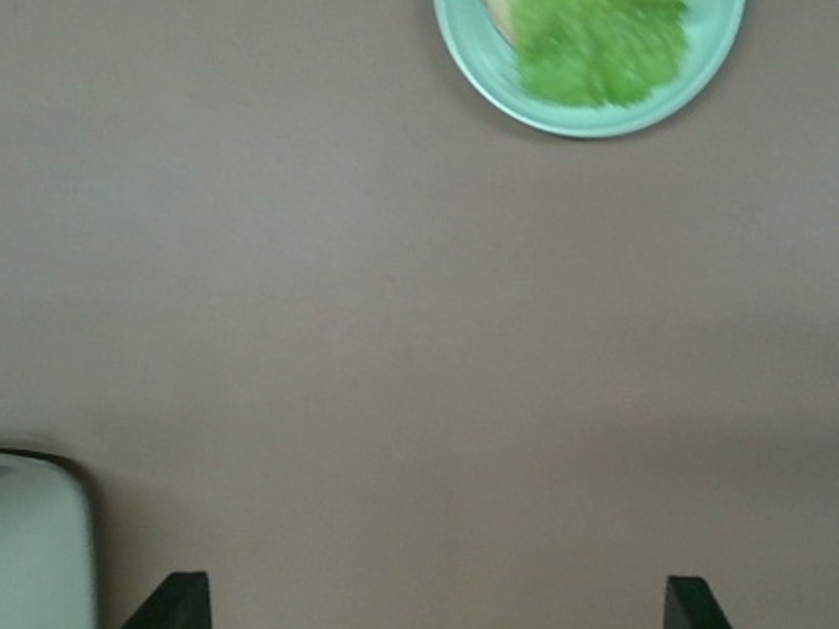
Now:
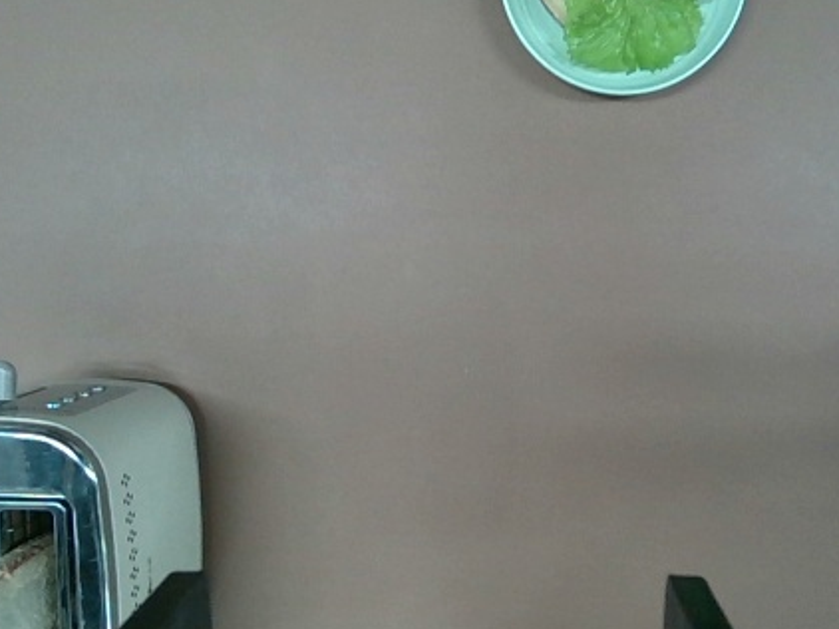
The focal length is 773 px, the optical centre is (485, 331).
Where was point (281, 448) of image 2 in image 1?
[189, 536]
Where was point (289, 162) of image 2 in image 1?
[198, 209]
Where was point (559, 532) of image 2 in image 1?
out of view
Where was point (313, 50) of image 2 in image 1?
[226, 80]
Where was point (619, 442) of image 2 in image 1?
[579, 547]
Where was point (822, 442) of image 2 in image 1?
[829, 557]
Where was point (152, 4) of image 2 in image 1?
[46, 27]
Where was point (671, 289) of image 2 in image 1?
[645, 368]
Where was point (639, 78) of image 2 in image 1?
[608, 115]
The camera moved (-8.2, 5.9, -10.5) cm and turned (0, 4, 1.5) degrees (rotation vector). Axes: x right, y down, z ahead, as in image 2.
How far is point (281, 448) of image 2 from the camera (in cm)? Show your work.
Same point in image 1: (189, 536)
Lens distortion: small
With the camera's turn undone = (189, 536) rotated by (0, -4, -1.5) degrees = (131, 551)
Shift in x = 131 - 281 = -150 px
Pixels from centre = 131 - 485 = -354 px
Depth = (focal length * move right - pixels from centre * move ahead) / shift = (773 * (-8.2) - (-354) * (-10.5)) / (-150) = (-6338.6 - 3717) / (-150) = -10055.6 / (-150) = 67.0 cm
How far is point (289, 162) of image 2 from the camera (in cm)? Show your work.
Same point in image 1: (198, 209)
Lens distortion: small
With the camera's turn undone = (198, 209) rotated by (0, -4, -1.5) degrees = (132, 214)
Shift in x = 132 - 289 = -157 px
Pixels from centre = 132 - 485 = -353 px
Depth = (focal length * move right - pixels from centre * move ahead) / shift = (773 * (-8.2) - (-353) * (-10.5)) / (-157) = (-6338.6 - 3706.5) / (-157) = -10045.1 / (-157) = 64.0 cm
